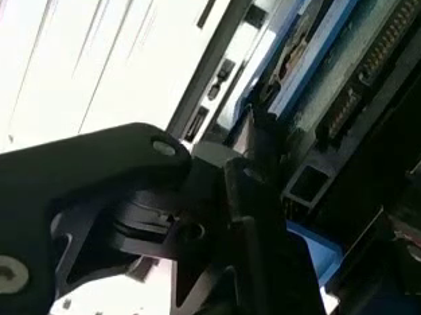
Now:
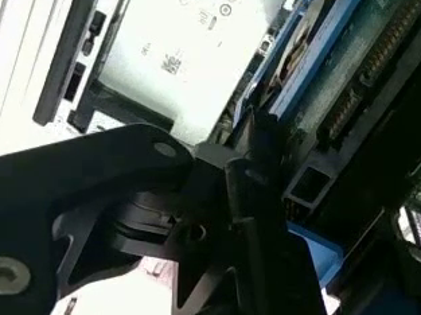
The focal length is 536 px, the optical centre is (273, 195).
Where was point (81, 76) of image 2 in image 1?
[202, 118]
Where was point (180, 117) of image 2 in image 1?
hidden
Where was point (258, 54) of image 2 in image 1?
hidden
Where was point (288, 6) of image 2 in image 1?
hidden
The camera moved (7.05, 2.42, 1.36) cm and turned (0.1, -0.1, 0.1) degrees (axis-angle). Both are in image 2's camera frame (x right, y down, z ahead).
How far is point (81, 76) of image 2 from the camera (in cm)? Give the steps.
Same point in image 1: (202, 118)
Lens distortion: small
Corrected for the turn = (202, 118) rotated by (-0.1, 0.1, -0.1) degrees = (203, 119)
Disparity in x = 203 - 81 = 122 px
Pixels from centre = 203 - 273 = -70 px
Depth = (focal length × move right - pixels from centre × move ahead) / disparity = (536 × 7.05 - (-70) × 1.36) / 122 = (3778.8 - (-95.2)) / 122 = 3874 / 122 = 31.8 cm
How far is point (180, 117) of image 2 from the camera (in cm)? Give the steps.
Same point in image 1: hidden, so can't triangulate
Depth ≈ 33.7 cm
